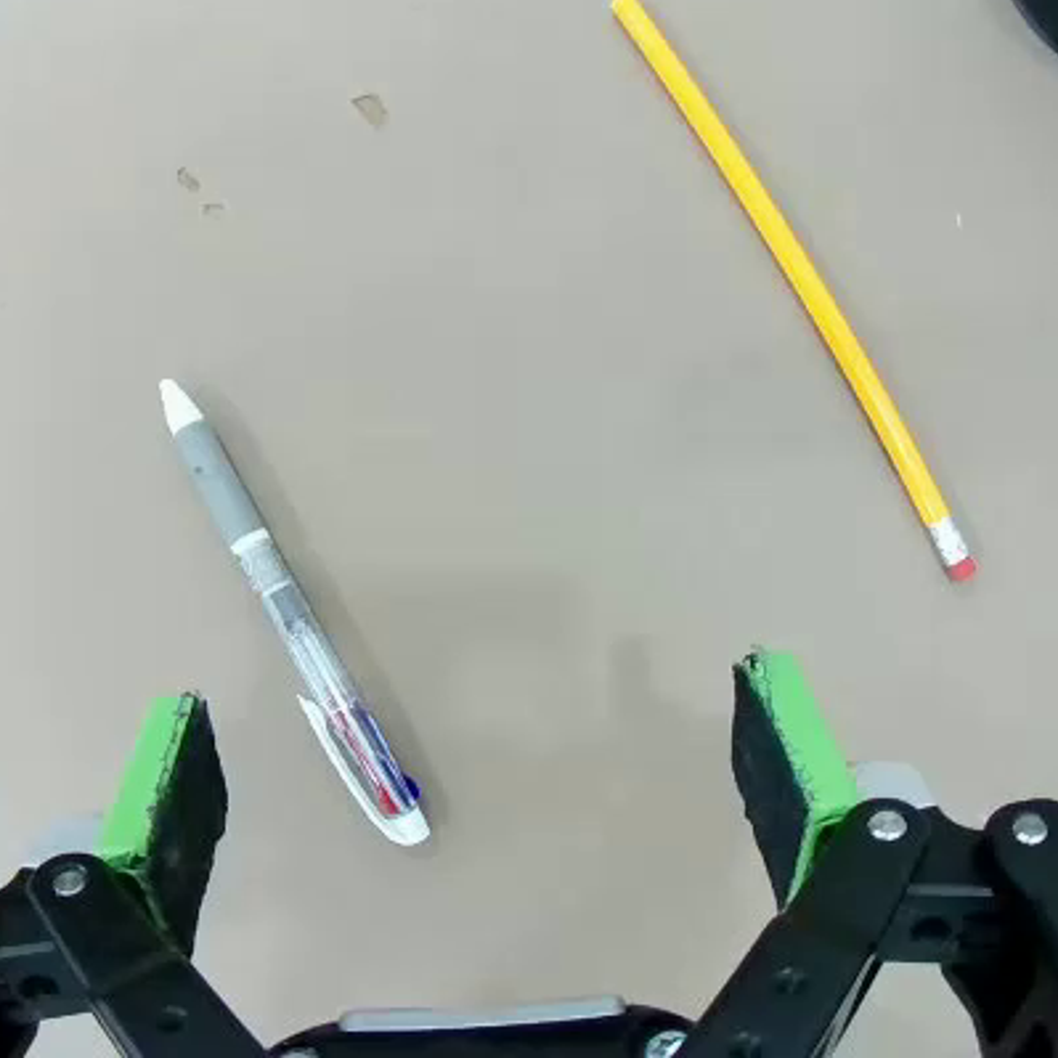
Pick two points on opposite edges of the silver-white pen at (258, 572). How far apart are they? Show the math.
Physical span ≈ 13.8 cm
Endpoints: (162, 403), (414, 845)
Span in the image = sqrt((414 - 162)^2 + (845 - 403)^2) = 509 px
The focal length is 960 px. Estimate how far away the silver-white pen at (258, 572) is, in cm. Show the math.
Distance = focal length * physical span / span in the image = 960 * 13.8 / 509 = 26.0 cm
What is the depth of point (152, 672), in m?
0.262
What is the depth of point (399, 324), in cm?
26.1
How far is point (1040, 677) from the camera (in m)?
0.221
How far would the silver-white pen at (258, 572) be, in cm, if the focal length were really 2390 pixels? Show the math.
Distance = focal length * physical span / span in the image = 2390 * 13.8 / 509 = 64.8 cm
